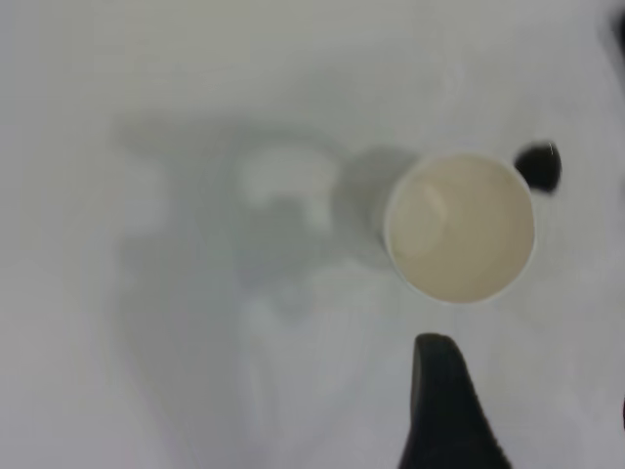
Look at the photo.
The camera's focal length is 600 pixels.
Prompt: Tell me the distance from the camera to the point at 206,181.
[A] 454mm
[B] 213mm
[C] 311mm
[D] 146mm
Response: [A] 454mm

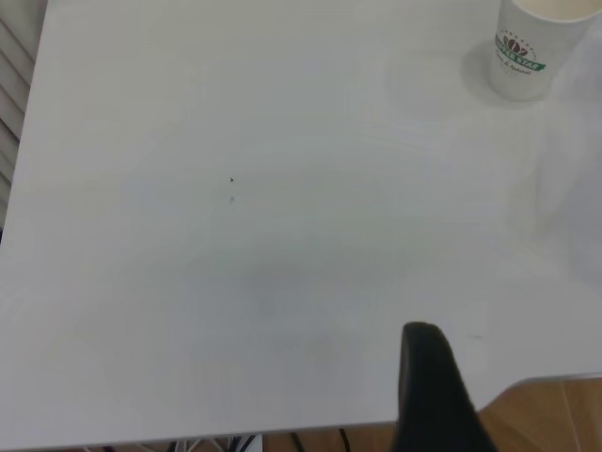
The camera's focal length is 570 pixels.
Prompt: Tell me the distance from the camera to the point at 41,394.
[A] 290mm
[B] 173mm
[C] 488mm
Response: [C] 488mm

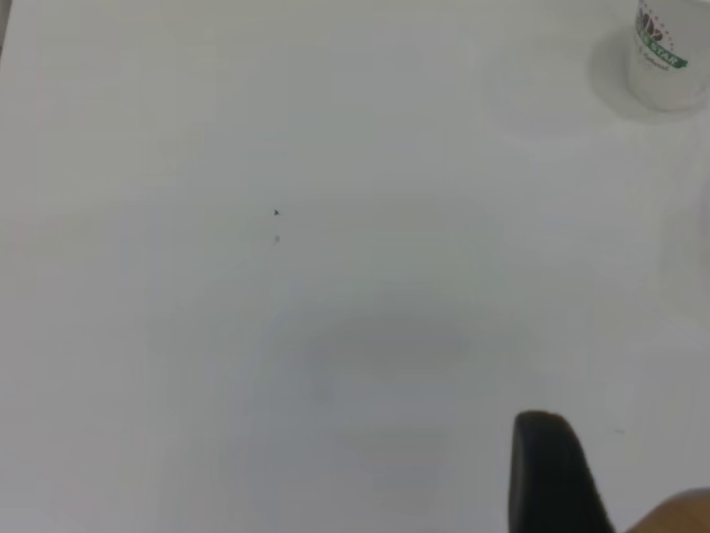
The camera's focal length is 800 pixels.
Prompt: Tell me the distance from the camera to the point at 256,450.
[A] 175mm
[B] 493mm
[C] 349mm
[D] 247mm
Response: [B] 493mm

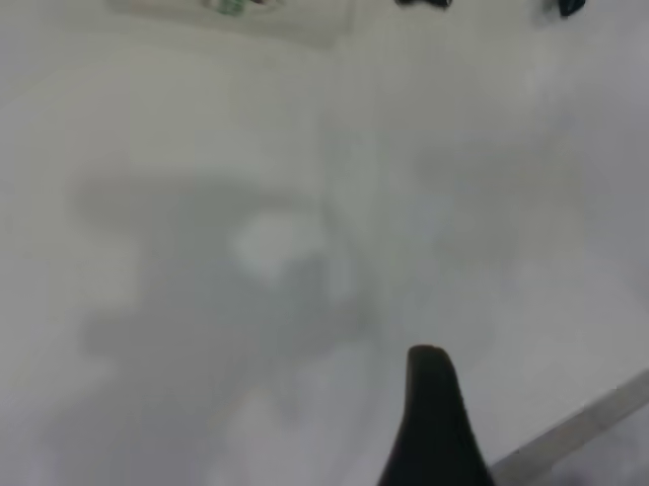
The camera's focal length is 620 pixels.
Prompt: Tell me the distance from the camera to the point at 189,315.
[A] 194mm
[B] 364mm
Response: [B] 364mm

